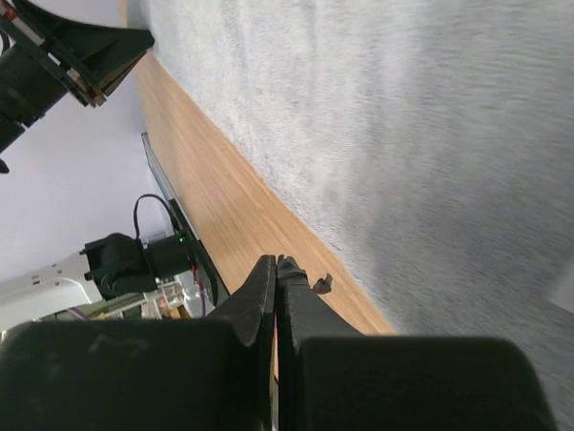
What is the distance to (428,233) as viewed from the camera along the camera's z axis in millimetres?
128

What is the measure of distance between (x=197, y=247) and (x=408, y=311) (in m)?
0.440

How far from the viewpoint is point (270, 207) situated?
25.5cm

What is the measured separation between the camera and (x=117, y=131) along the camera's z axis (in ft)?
2.442

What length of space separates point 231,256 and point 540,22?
0.358 metres

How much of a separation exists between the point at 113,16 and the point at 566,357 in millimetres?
724

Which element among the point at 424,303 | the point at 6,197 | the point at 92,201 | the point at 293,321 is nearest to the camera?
the point at 293,321

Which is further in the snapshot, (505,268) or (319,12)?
(319,12)

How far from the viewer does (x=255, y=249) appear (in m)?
0.318

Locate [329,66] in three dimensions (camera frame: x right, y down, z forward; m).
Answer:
(0.017, -0.059, 0.148)

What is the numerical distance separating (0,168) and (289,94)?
0.338 meters

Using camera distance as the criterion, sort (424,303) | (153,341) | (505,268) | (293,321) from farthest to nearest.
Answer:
(424,303) > (505,268) > (293,321) > (153,341)

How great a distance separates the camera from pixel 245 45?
207 millimetres

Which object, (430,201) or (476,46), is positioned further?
(430,201)

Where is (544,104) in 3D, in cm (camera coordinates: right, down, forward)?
(5.8, -2.5, 8.3)

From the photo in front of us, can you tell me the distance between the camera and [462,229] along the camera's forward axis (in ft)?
0.376

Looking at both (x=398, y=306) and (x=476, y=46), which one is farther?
(x=398, y=306)

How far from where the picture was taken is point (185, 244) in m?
0.569

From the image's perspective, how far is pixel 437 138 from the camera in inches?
4.43

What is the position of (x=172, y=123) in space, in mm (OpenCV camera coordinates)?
(-145, -116, 467)

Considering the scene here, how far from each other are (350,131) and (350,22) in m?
0.039

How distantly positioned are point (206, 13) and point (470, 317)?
0.773 ft

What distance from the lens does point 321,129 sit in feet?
0.548
